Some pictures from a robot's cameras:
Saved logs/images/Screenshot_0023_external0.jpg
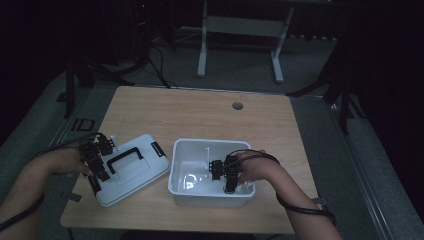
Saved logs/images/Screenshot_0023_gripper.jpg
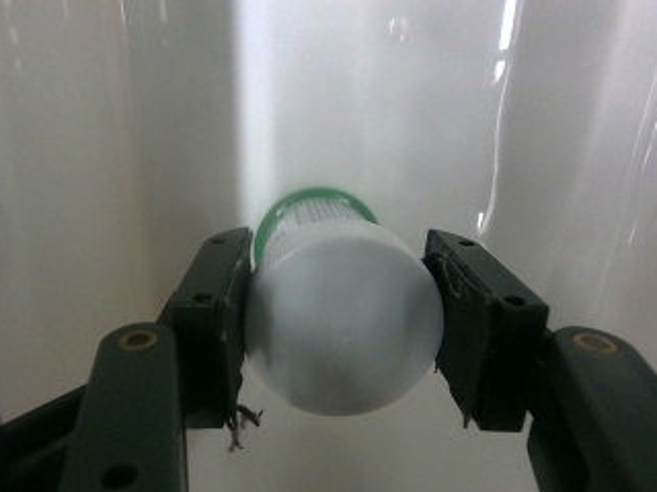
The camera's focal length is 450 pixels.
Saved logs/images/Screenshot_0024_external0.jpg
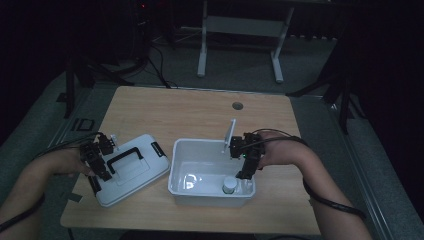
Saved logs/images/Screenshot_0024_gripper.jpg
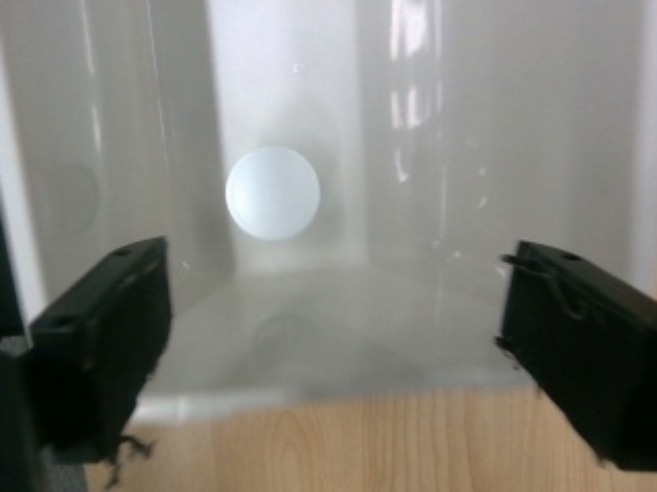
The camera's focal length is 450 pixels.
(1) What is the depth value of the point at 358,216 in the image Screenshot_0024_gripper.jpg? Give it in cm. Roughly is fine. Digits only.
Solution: 26
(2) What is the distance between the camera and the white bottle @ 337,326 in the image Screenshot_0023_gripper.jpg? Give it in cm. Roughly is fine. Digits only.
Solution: 9
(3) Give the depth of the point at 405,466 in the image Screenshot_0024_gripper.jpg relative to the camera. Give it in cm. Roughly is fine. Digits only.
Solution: 29
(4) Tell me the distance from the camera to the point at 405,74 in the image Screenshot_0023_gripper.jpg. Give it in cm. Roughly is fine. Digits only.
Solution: 13
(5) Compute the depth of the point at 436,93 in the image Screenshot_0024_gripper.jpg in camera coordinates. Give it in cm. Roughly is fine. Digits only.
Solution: 25
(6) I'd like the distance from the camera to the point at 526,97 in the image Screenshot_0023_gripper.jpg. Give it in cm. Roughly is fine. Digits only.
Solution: 14
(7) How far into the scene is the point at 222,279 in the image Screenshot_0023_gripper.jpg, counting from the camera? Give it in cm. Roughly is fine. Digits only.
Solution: 8
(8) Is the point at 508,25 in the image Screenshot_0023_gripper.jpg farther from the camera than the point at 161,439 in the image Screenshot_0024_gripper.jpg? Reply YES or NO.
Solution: NO
